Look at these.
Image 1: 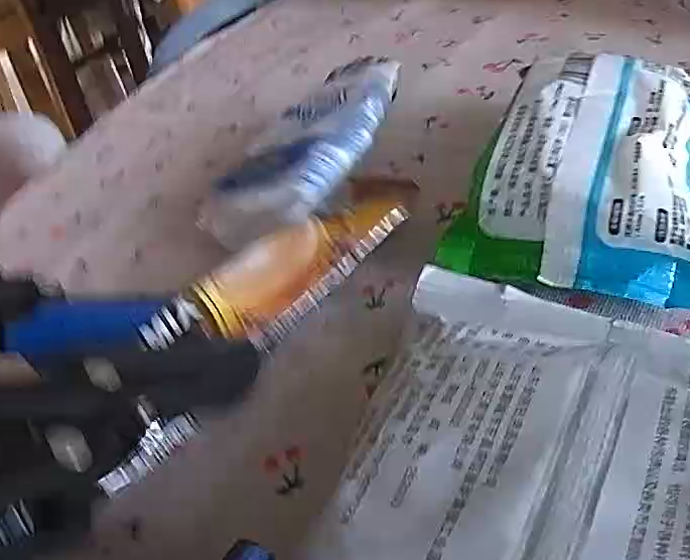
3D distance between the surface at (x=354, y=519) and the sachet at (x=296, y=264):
8.3 cm
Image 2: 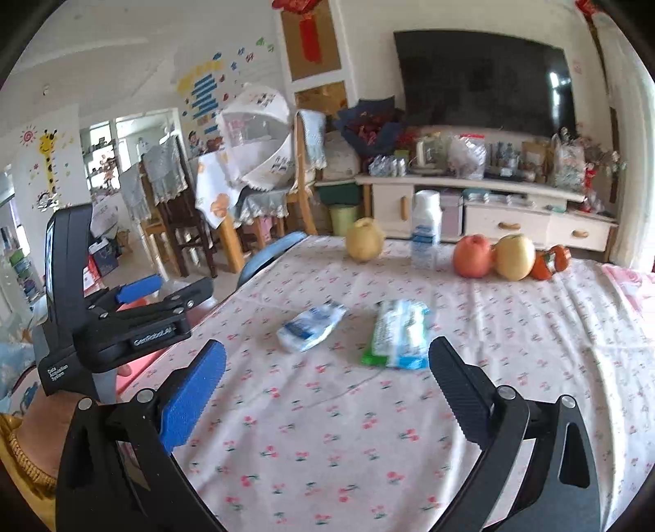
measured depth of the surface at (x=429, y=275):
41.5 cm
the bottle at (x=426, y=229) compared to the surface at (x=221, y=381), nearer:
The surface at (x=221, y=381)
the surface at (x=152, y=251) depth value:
177.9 cm
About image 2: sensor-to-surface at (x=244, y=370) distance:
28.4 cm
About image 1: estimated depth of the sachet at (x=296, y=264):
17.4 cm
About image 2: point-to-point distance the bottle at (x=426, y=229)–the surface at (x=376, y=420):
31.0 cm
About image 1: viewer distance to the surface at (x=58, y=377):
11.6 cm
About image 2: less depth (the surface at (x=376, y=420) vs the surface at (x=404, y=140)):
The surface at (x=376, y=420)
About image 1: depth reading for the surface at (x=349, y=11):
38.2 cm
